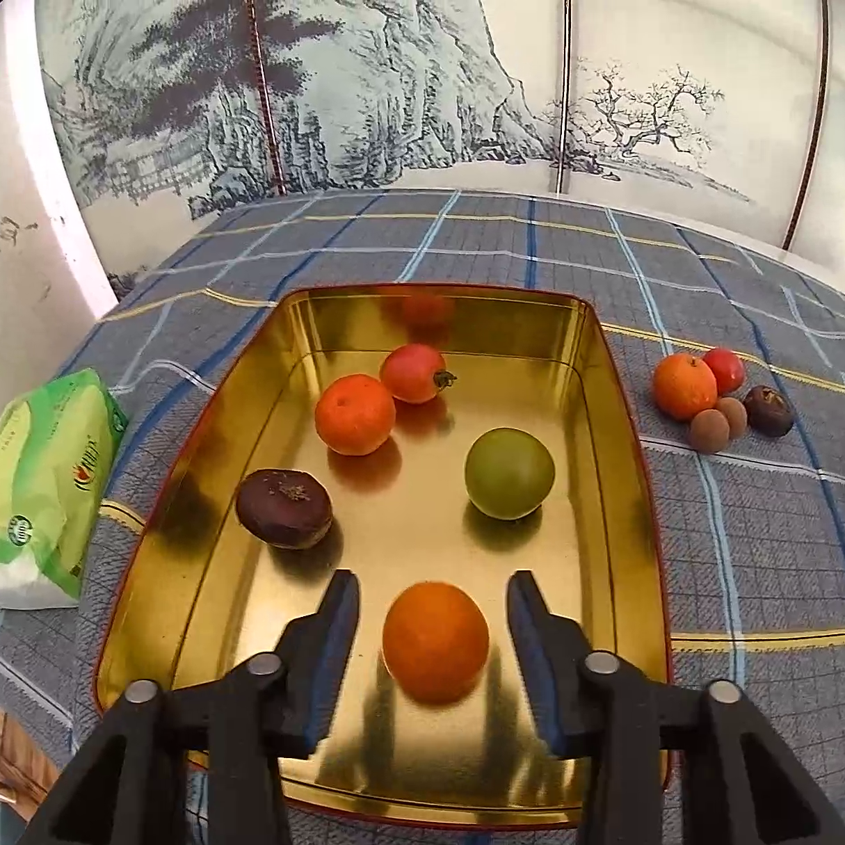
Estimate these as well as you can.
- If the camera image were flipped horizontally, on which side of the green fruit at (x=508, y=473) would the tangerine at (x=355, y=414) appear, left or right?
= right
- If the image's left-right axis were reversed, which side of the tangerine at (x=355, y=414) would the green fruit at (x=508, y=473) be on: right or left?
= left
